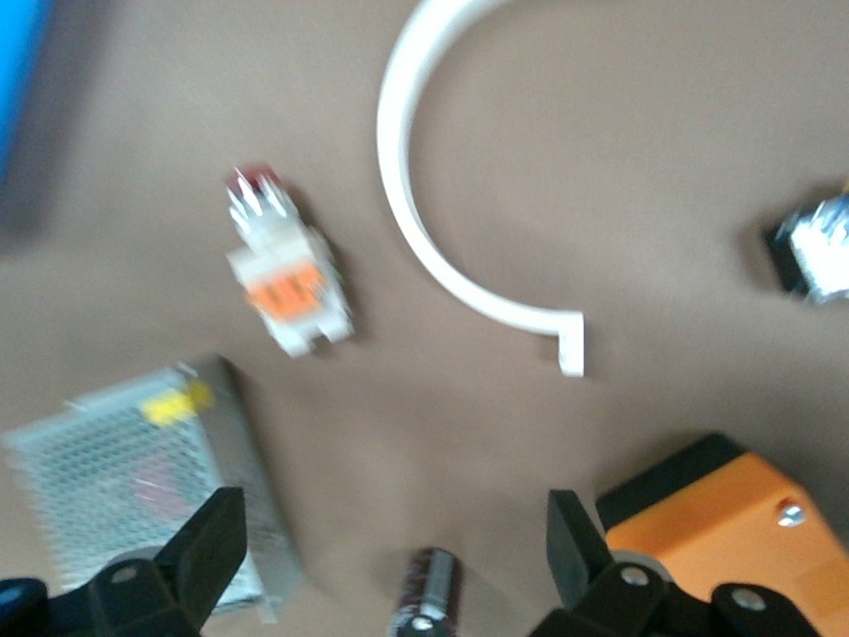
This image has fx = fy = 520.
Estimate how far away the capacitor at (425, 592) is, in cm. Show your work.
Physical size ≈ 2.8 cm
Edges: (402, 590), (460, 596)
Size in pixels = sqrt((460 - 402)^2 + (596 - 590)^2) = 58 px
Depth = focal length * physical size / size in pixels = 520 * 2.8 / 58 = 25.1 cm
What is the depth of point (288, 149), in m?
0.250
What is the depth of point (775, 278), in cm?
22.8
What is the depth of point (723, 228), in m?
0.228
